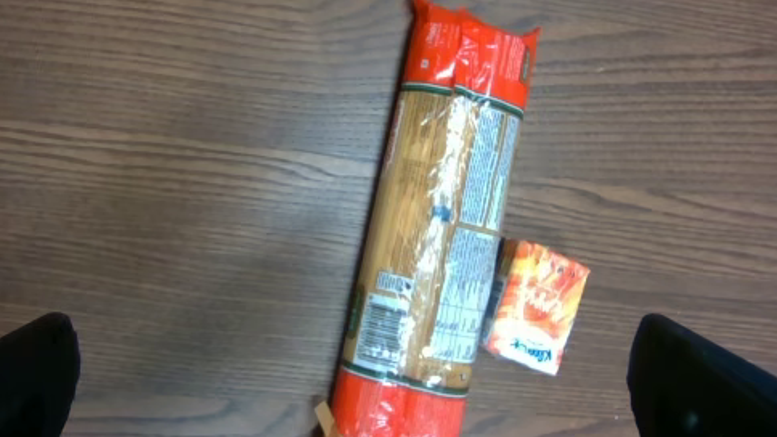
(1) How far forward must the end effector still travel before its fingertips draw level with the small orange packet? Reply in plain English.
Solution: 7.7 inches more.
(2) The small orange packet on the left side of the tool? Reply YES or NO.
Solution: NO
